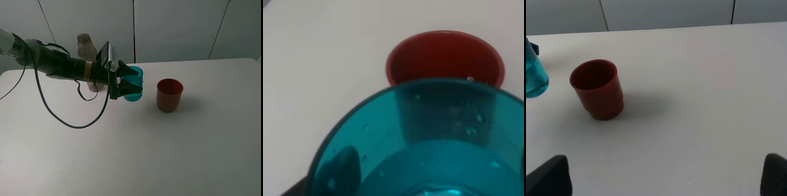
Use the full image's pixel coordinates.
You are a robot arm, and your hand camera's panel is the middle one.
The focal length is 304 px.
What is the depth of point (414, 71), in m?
0.260
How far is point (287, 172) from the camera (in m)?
0.252
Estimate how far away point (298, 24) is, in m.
0.416
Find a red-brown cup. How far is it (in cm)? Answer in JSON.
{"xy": [444, 62], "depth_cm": 26.0}
